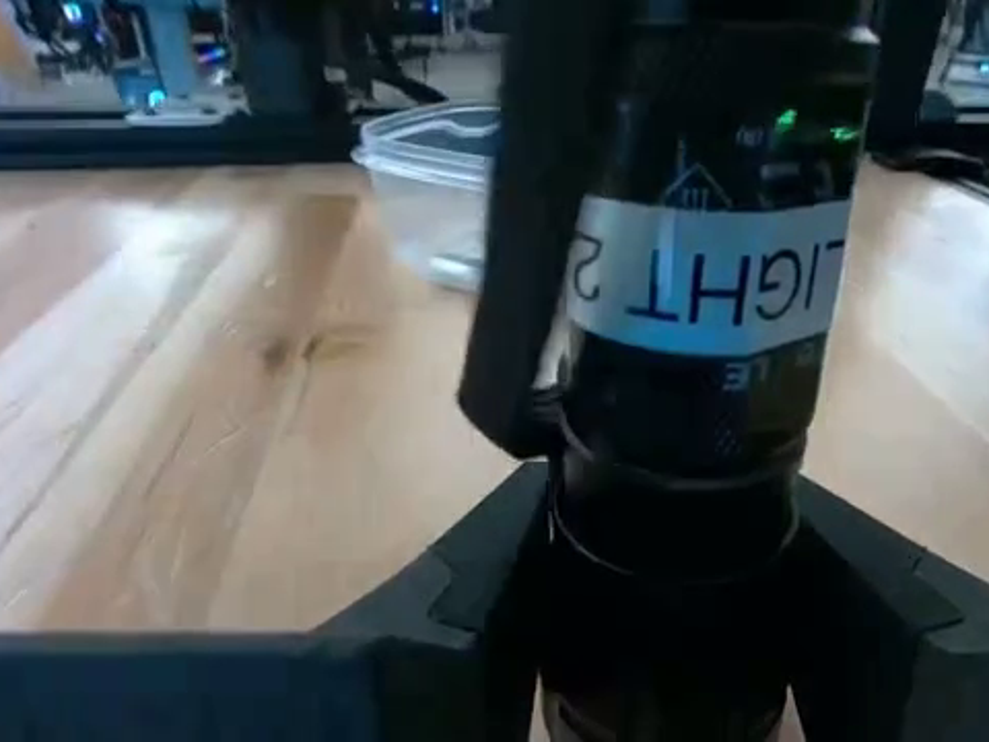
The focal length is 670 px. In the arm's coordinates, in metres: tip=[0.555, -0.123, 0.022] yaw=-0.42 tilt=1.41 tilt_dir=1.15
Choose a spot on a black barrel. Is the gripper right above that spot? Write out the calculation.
Black barrel: pixel (697, 372)
Spot straight below the gripper: (638, 633)
Error right in the picture ≈ 0.000 m
Error up in the picture ≈ -0.029 m, after correcting for the viewing angle (in raw pixels, the point is above the landing spot)
Picture right, in the arm's axes = (cos(yaw), sin(yaw)) = (cos(-0.42), sin(-0.42)) = (0.913, -0.408)
Picture up, in the arm's axes = (-sin(yaw), cos(yaw)) = (0.408, 0.913)
Move = error right × picture right + error up × picture up = 0.000 × (0.913, -0.408) + (-0.029) × (0.408, 0.913) = (-0.012, -0.026) m
Goal = tip + move = (0.555, -0.123) + (-0.012, -0.026) = (0.543, -0.149) m
Distance to move = √((-0.012)² + (-0.026)²) = 0.029 m
Lined up (within 0.02 m)? 0.029 ≥ 0.02, so no
